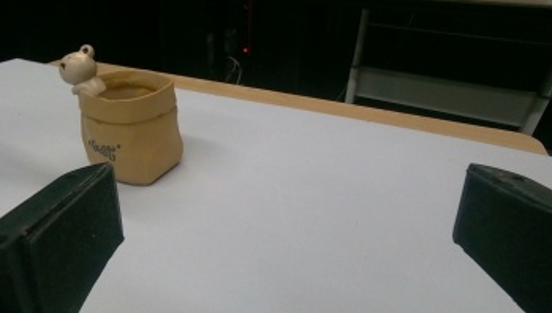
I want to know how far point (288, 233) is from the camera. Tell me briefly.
Approximately 242 mm.
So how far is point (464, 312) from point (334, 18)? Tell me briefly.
My estimate is 1675 mm.
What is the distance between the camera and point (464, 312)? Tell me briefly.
About 193 mm.
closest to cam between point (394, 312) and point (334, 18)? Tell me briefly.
Point (394, 312), by the look of it.
